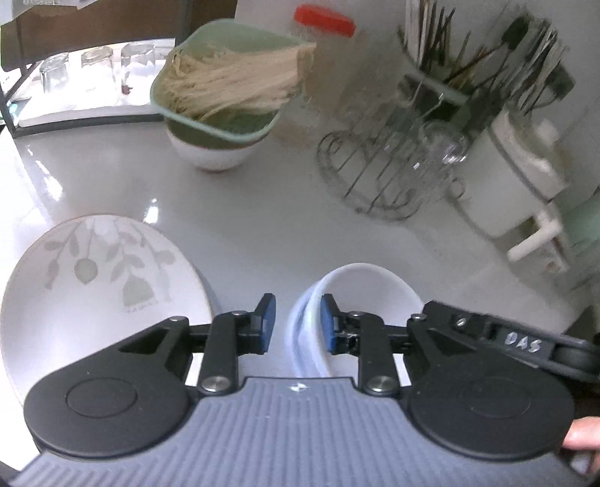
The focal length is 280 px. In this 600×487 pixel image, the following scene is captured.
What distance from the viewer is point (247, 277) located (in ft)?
0.84

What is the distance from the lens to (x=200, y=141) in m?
0.23

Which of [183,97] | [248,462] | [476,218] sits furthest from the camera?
[476,218]

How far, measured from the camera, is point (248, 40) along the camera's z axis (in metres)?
0.24

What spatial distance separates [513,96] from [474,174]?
0.23 metres

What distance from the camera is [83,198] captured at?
23.7cm

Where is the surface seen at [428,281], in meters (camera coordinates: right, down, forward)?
(0.159, 0.059, 0.323)

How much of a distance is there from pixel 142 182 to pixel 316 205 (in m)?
0.20

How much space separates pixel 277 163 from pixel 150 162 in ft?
0.51

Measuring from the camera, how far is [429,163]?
0.29m

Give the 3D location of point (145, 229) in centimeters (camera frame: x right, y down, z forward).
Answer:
(-12.1, -0.4, 19.7)

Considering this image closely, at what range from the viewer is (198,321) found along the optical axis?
0.588 feet

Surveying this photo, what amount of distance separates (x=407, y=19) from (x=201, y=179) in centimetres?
37.3

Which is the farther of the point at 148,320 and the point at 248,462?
the point at 148,320

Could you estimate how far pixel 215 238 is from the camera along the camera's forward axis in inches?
10.50

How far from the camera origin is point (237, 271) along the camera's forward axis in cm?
25.7

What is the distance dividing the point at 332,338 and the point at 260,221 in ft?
0.68

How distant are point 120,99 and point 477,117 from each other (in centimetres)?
66.7

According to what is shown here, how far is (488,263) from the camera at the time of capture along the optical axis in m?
0.39

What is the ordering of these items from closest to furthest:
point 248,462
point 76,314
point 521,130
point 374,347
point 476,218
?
point 248,462
point 374,347
point 76,314
point 521,130
point 476,218

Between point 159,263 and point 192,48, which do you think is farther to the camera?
point 192,48

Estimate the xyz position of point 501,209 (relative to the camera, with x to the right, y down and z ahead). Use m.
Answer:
(0.318, -0.040, 0.361)

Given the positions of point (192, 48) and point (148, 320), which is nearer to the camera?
point (148, 320)
